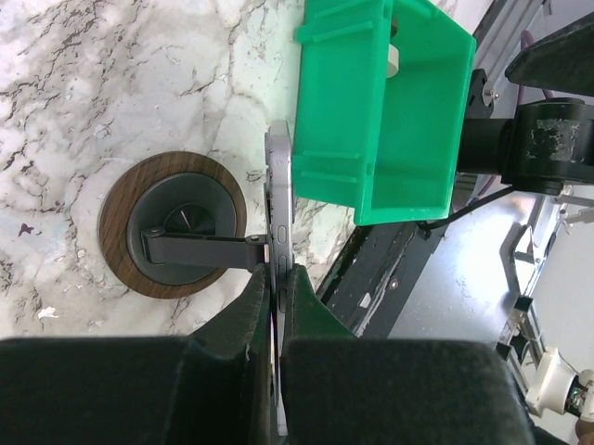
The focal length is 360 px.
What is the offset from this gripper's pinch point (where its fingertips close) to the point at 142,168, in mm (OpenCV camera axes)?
(-82, -52, 55)

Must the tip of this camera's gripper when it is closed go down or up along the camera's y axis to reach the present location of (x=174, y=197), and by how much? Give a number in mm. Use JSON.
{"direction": "up", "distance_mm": 37}

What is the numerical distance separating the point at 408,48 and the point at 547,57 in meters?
0.183

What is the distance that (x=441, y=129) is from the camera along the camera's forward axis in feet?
0.969

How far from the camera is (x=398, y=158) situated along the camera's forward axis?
324 mm

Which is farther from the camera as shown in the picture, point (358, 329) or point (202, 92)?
point (358, 329)

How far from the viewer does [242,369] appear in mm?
66

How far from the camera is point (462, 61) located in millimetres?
280

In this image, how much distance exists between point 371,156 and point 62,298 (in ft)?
0.634

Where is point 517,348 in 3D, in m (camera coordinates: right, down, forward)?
(0.466, 0.260, 0.772)

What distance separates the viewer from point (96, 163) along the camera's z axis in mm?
195

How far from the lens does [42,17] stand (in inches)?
6.61

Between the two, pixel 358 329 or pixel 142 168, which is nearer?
pixel 142 168

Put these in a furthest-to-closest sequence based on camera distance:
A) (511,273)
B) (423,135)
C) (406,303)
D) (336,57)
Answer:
(511,273) → (406,303) → (423,135) → (336,57)

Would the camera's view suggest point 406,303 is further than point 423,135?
Yes

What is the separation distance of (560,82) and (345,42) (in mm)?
123

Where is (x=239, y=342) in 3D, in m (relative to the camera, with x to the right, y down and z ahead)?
(-0.012, 0.023, 0.074)

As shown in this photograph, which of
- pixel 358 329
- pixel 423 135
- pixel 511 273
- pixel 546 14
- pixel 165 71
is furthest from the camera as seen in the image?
pixel 511 273

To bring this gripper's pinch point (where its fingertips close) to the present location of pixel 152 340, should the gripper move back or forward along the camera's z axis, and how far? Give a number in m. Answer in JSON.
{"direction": "back", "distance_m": 0.112}

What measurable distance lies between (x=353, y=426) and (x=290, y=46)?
274mm

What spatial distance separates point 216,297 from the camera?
263mm

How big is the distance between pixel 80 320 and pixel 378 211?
0.620ft

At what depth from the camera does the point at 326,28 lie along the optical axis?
236mm

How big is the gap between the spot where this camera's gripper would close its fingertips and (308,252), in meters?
0.168

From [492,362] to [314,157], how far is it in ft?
0.738

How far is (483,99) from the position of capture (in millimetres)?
456

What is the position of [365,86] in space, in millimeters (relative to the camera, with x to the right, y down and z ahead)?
(39, -84, 217)
